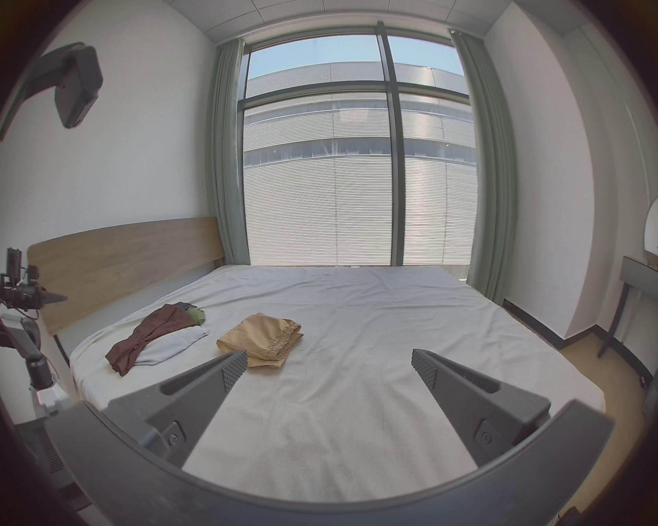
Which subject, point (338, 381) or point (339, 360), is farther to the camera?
point (339, 360)

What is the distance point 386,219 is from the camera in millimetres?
1474

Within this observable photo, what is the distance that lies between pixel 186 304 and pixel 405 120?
6.560ft

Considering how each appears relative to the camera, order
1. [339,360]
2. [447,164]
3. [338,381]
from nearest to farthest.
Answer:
[338,381] → [339,360] → [447,164]

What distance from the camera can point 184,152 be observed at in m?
1.06

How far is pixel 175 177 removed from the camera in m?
1.02

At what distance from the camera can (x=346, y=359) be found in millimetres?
487

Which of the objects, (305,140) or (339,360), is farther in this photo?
(305,140)

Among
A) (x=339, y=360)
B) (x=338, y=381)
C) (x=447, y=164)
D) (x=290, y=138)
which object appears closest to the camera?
(x=338, y=381)

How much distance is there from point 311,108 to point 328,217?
104.0 centimetres

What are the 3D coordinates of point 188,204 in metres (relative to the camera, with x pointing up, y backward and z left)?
(0.490, -1.201, 1.162)

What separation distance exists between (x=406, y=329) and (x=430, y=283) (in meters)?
0.55

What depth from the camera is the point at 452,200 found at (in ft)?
4.17

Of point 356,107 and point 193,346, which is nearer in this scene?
point 193,346

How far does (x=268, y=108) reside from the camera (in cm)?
132.3

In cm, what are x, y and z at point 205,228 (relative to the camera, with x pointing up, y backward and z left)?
(29.8, -134.0, 106.7)

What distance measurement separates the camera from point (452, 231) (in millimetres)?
1332

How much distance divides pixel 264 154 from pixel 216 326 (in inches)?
59.08

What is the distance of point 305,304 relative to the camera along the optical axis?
2.760 feet

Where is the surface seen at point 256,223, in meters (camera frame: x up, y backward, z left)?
(0.375, -1.584, 0.681)

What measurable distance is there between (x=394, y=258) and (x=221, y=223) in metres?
1.58

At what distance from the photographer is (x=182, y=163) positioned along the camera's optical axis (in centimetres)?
107.7

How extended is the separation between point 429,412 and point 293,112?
2073mm
